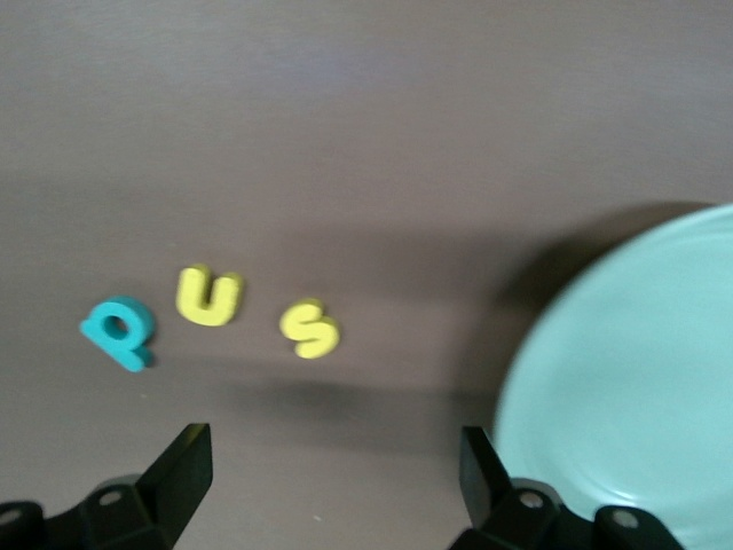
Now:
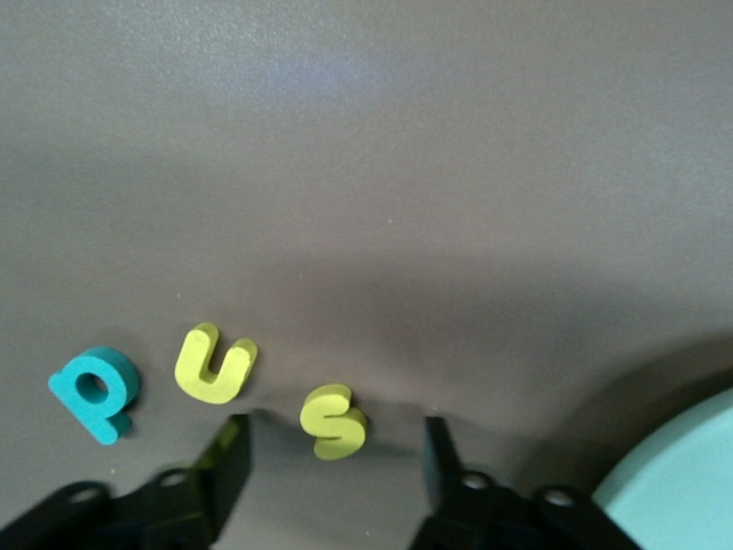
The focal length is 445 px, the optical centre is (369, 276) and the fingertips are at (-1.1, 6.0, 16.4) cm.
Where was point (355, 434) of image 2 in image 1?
[331, 335]
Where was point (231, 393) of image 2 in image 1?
[228, 316]
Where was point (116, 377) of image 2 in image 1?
[133, 316]
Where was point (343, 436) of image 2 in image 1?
[320, 337]
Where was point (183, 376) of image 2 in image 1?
[187, 308]
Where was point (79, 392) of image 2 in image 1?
[106, 332]
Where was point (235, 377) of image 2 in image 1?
[229, 302]
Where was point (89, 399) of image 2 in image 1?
[115, 336]
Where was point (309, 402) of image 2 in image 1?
[287, 313]
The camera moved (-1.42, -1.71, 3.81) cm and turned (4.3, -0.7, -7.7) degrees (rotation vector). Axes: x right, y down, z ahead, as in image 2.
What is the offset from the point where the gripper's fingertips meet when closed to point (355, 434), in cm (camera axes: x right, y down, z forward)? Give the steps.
In image 1: (331, 335)
Lens distortion: small
Corrected for the turn = (331, 335) rotated by (-4.3, 0.7, 7.7) degrees = (326, 364)
Disparity in y = 364 − 434 = -70 px
Pixels from centre = 364 − 276 = 88 px
Depth = (focal length × move down − pixels from centre × move ahead) ÷ disparity = (445 × (-1.71) − 88 × 3.81) ÷ (-70) = (-760.95 − 335.28) ÷ (-70) = -1096.23 ÷ (-70) = 15.7 cm
Right of the camera = (x − centre x) × depth ÷ focal length = (355 − 369) × 15.7 ÷ 445 = -0.5 cm
Down from the camera = (y − centre y) × depth ÷ focal length = (434 − 276) × 15.7 ÷ 445 = 5.6 cm
From the fingertips = (right, down, depth) − fingertips = (-0.5, 5.6, 15.7) − (-1.1, 6.0, 16.4) = (0.6, -0.4, -0.7) cm
Is that point where the fingertips would close? yes
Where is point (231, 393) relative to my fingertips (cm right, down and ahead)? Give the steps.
In image 1: (228, 316)
Lens distortion: small
Corrected for the turn = (228, 316) rotated by (-4.3, 0.7, 7.7) degrees = (227, 331)
Disparity in y = 331 − 393 = -62 px
Pixels from centre = 331 − 276 = 55 px
Depth = (focal length × move down − pixels from centre × move ahead) ÷ disparity = (445 × (-1.71) − 55 × 3.81) ÷ (-62) = (-760.95 − 209.55) ÷ (-62) = -970.5 ÷ (-62) = 15.7 cm
Right of the camera = (x − centre x) × depth ÷ focal length = (231 − 369) × 15.7 ÷ 445 = -4.9 cm
Down from the camera = (y − centre y) × depth ÷ focal length = (393 − 276) × 15.7 ÷ 445 = 4.1 cm
From the fingertips = (right, down, depth) − fingertips = (-4.9, 4.1, 15.7) − (-1.1, 6.0, 16.4) = (-3.8, -1.9, -0.7) cm
Is that point where the fingertips would close? no
